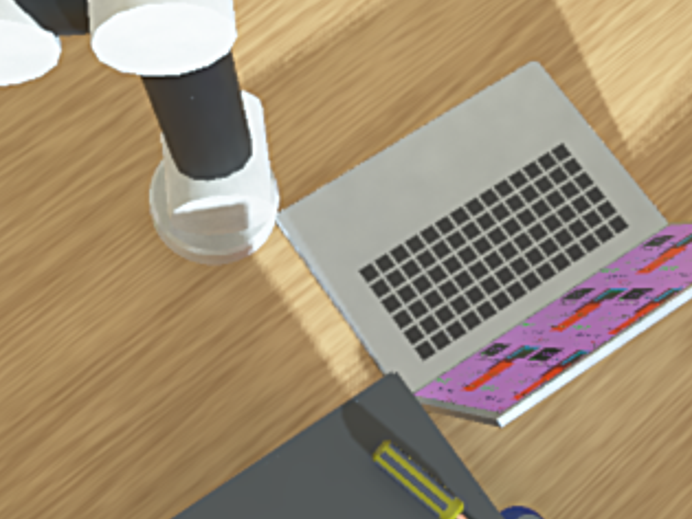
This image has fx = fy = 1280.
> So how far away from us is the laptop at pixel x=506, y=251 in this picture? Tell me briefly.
Close to 1.31 m.
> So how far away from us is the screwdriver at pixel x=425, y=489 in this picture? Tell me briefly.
Close to 0.97 m.
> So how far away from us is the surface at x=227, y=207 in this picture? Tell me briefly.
Close to 1.17 m.
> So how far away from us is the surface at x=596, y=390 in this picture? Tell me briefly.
Close to 1.29 m.
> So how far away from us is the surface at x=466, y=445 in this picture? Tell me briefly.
Close to 1.25 m.
